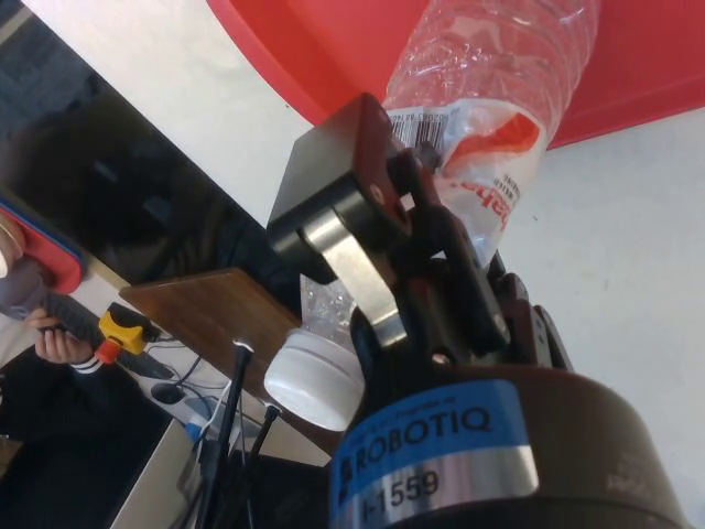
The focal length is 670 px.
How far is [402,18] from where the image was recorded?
38.2 centimetres

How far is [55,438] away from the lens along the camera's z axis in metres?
1.76

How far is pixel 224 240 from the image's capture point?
5.817 ft

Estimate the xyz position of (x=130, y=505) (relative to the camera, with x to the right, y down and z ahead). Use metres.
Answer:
(-0.428, 0.438, 1.294)

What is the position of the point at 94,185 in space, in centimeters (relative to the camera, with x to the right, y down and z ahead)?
(-68.3, -23.9, 177.1)

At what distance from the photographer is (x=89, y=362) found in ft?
5.15

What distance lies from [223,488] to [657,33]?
1014 millimetres

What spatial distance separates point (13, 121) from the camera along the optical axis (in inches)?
70.15

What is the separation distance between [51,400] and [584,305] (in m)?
1.48

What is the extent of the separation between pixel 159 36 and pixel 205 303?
0.56 metres

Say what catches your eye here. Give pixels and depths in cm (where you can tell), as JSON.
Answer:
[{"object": "tray", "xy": [660, 55], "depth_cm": 33.3}, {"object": "bottle", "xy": [502, 104]}]

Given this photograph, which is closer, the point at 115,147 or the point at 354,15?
the point at 354,15

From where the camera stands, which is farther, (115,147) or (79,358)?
(115,147)

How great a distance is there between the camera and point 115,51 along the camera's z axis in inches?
20.75

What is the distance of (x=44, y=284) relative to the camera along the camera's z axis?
1207 mm

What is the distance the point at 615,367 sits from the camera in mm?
597

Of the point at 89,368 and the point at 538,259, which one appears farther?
the point at 89,368

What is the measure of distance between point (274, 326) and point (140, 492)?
23.36 inches
